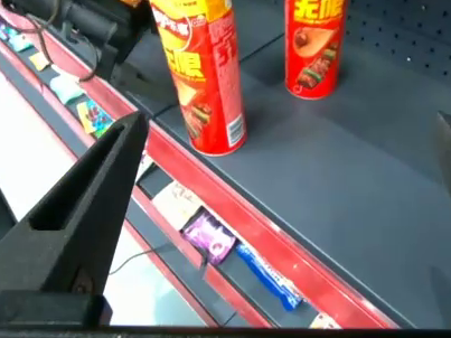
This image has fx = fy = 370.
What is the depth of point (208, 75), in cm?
31.6
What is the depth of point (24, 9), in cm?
37.2
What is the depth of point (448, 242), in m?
0.32
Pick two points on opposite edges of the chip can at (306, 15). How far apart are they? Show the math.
Physical size ≈ 6.0 cm
Edge pixels: (286, 14), (344, 17)
Size in pixels = √((344 - 286)² + (17 - 14)²) = 58 px
